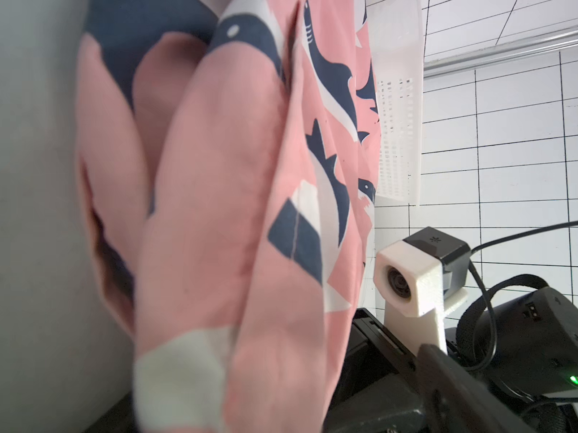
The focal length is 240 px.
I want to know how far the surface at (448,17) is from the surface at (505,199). About 41.9 cm, straight-line.
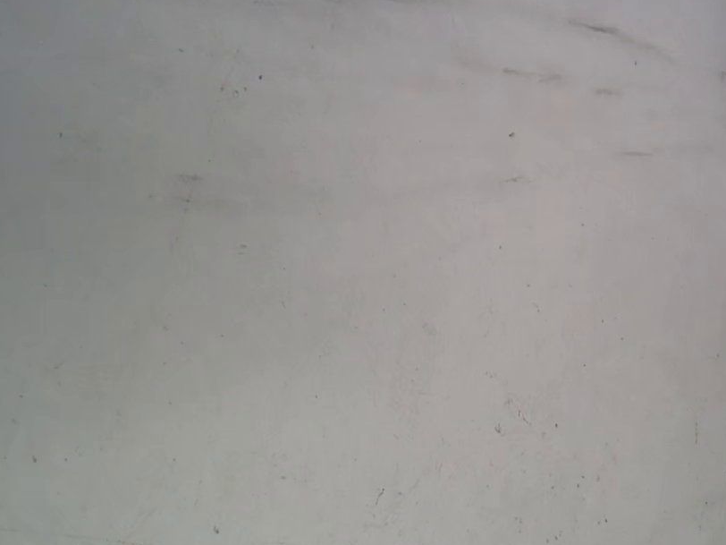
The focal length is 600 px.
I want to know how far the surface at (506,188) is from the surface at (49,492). About 23.1 cm, straight-line.
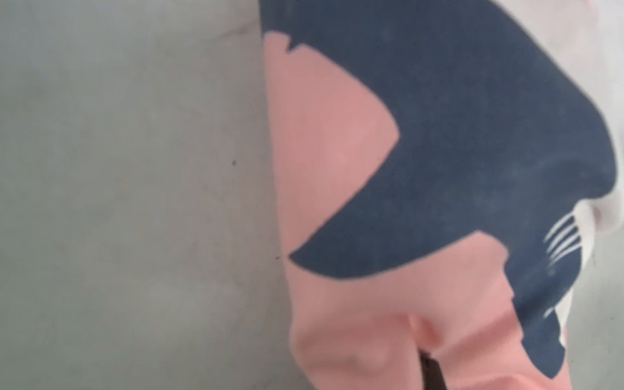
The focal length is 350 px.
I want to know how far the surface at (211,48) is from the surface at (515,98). About 7.5 cm, straight-line.
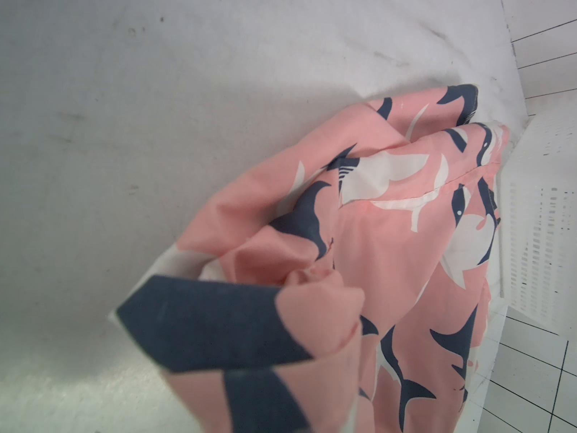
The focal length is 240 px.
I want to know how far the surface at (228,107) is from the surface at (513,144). About 48.5 cm, straight-line.
